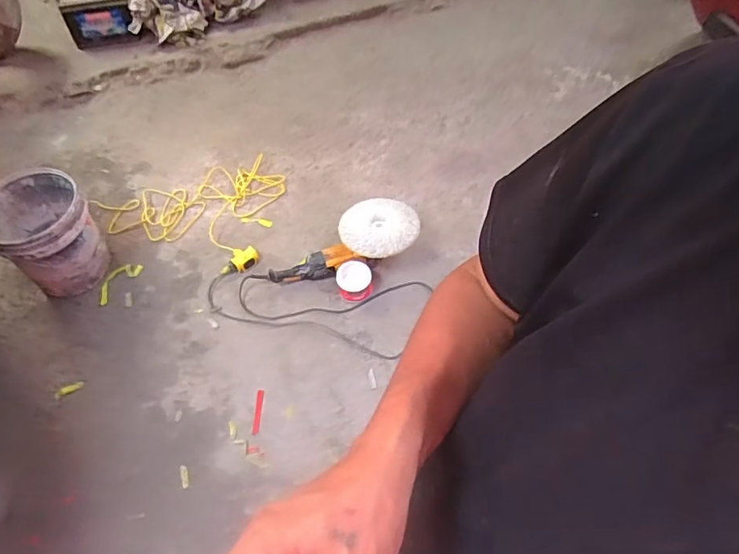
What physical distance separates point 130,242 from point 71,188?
0.289m

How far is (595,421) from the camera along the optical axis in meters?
0.265

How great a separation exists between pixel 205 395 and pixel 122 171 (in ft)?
3.207

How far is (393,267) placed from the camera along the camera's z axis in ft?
5.467

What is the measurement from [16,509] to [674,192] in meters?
1.579

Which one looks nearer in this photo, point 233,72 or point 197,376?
point 197,376

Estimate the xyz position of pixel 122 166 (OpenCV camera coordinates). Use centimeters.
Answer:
(-93.7, -42.0, 193.6)

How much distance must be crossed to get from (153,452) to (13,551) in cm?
38.0

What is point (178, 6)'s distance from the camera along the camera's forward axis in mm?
2167

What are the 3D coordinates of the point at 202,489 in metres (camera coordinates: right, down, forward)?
(-0.431, 0.548, 1.335)

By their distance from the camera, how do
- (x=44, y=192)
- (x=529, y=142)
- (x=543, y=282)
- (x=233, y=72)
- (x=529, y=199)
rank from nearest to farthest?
(x=543, y=282) < (x=529, y=199) < (x=44, y=192) < (x=529, y=142) < (x=233, y=72)

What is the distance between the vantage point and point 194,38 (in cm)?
228.1

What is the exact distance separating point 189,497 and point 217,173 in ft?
3.717

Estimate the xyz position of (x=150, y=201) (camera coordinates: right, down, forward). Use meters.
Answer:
(-0.788, -0.269, 1.841)

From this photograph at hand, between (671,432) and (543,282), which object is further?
(543,282)

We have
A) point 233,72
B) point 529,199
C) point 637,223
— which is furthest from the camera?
point 233,72

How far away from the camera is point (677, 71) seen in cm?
26.3

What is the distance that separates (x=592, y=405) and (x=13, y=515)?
1.510 m

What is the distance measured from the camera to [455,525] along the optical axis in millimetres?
356

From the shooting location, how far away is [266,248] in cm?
175.0

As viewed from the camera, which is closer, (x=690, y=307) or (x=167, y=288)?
(x=690, y=307)

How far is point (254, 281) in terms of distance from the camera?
1634mm

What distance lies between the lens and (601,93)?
216.4 centimetres
